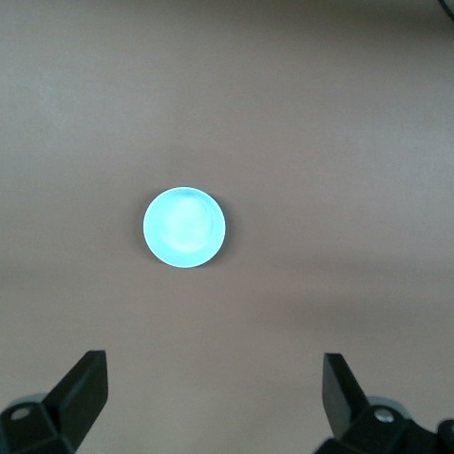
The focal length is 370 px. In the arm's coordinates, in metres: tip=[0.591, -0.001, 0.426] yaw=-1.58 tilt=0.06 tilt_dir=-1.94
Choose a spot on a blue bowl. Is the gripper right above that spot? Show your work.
Blue bowl: pixel (184, 227)
Where the gripper would land: (219, 231)
Error right in the image ≈ -0.053 m
Error up in the image ≈ 0.006 m
Image right, in the arm's axes = (cos(yaw), sin(yaw)) = (cos(-1.58), sin(-1.58)) = (-0.009, -1.000)
Image up, in the arm's axes = (-sin(yaw), cos(yaw)) = (1.000, -0.009)
Move = error right × image right + error up × image up = -0.053 × (-0.009, -1.000) + 0.006 × (1.000, -0.009) = (0.006, 0.053) m
New position = tip + move = (0.591, -0.001) + (0.006, 0.053) = (0.597, 0.052) m
Distance to move = √(0.006² + 0.053²) = 0.053 m
Lined up (within 0.02 m)? 0.053 ≥ 0.02, so no
